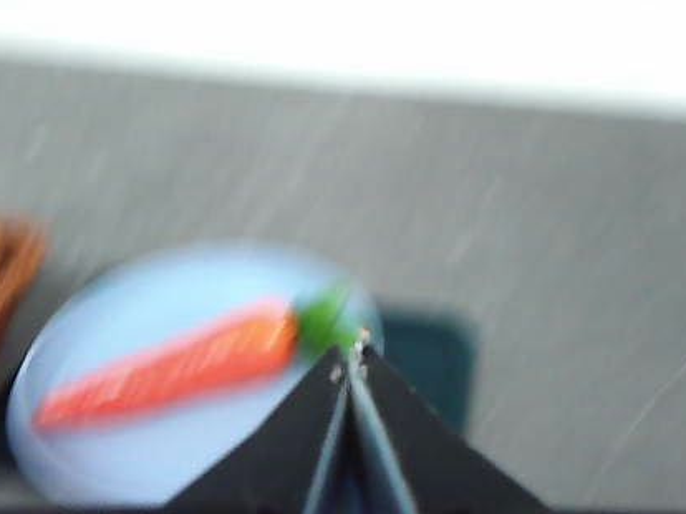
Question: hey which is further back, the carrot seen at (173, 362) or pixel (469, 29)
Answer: Pixel (469, 29)

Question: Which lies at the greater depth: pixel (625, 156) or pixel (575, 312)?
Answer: Pixel (625, 156)

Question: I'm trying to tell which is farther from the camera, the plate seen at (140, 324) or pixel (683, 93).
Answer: Pixel (683, 93)

